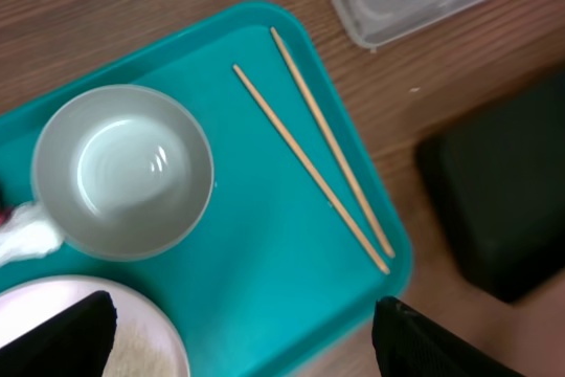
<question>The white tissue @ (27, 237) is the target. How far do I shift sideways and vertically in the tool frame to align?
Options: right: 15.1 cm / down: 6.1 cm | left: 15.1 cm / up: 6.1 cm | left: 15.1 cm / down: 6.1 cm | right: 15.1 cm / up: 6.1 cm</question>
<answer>left: 15.1 cm / down: 6.1 cm</answer>
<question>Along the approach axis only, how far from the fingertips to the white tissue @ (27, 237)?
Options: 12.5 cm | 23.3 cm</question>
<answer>12.5 cm</answer>
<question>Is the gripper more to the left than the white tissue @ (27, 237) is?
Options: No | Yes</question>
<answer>No</answer>
